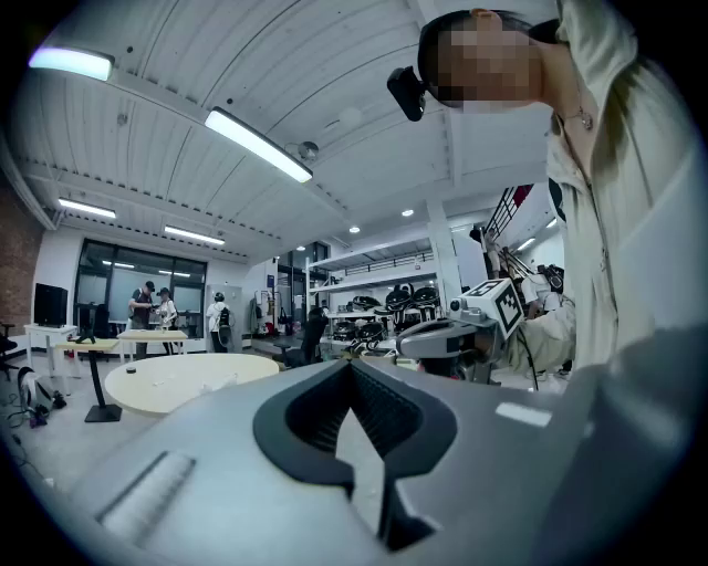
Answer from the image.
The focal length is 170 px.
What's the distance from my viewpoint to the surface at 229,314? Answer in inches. That's 129.8 in.
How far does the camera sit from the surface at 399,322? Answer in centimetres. Somewhere near 185.0 cm.
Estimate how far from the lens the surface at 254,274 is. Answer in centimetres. About 504.3 cm from the camera.
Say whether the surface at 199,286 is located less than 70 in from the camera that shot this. No.
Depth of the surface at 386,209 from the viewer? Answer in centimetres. The surface at 386,209 sits about 279.8 cm away.
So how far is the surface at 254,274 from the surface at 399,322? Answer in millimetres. 4976 mm
